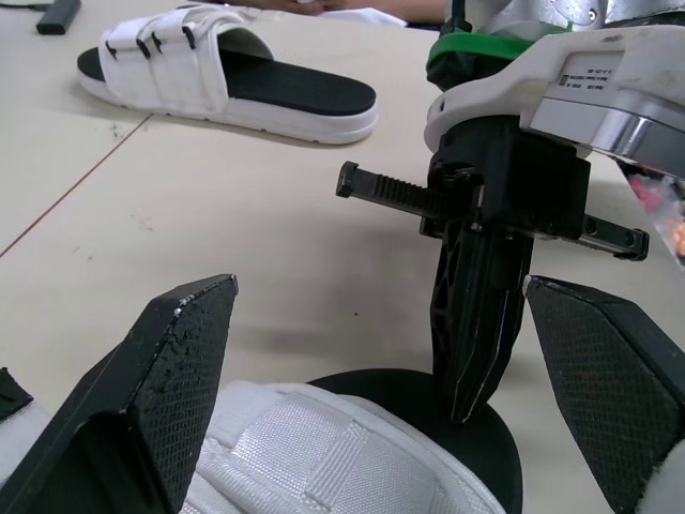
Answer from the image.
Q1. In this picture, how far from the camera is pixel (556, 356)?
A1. It's roughly 8.9 centimeters from the lens.

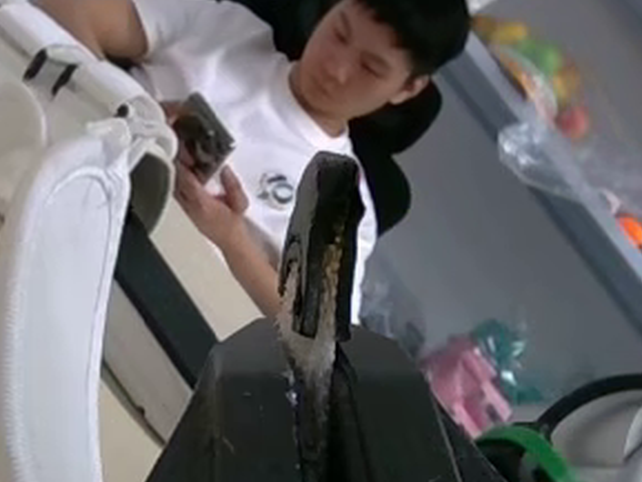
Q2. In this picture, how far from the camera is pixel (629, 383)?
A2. It's roughly 26.7 centimeters from the lens.

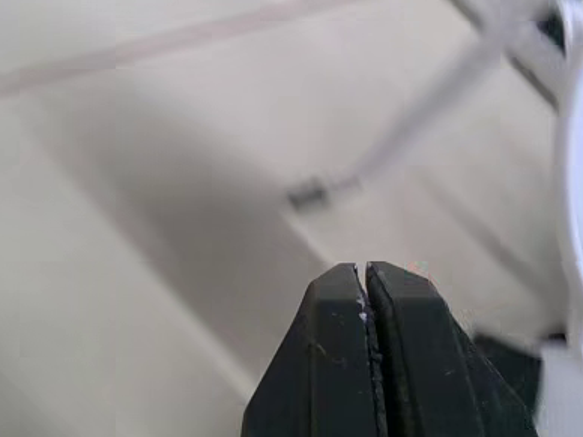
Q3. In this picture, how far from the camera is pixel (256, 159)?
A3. It's roughly 20.5 centimeters from the lens.

